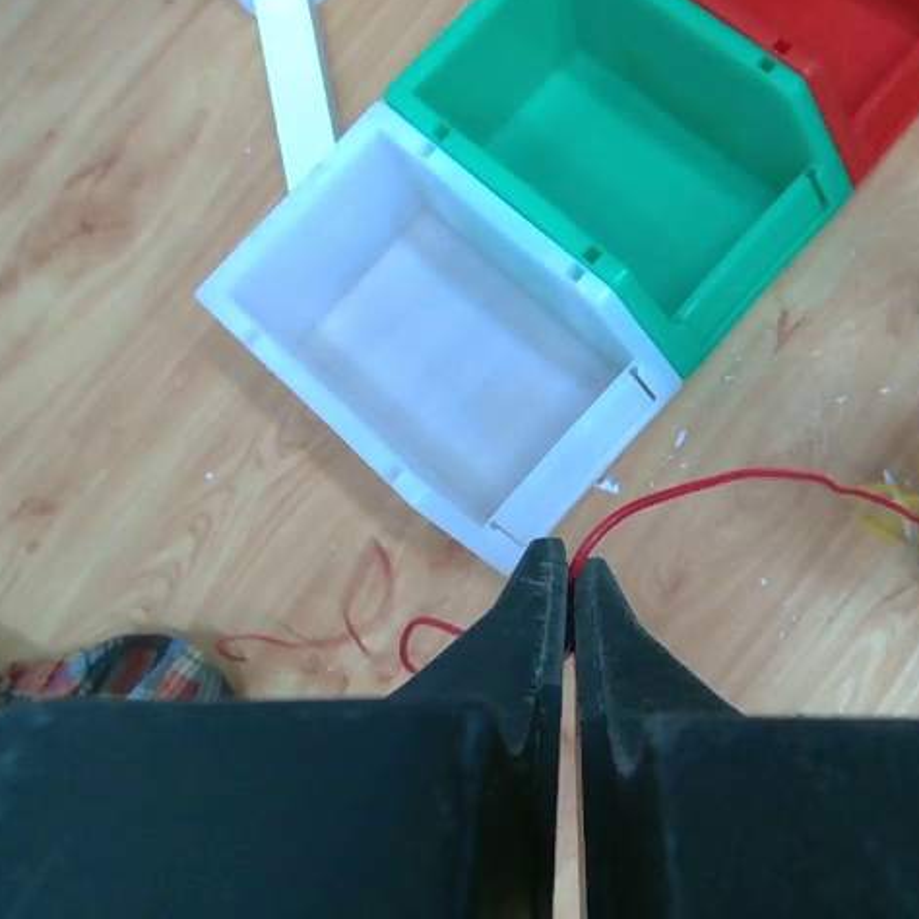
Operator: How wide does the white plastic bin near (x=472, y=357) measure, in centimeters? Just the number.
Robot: 11.8
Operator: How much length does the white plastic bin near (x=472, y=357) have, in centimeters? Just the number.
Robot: 18.5
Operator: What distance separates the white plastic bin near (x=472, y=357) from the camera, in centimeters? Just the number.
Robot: 42.8
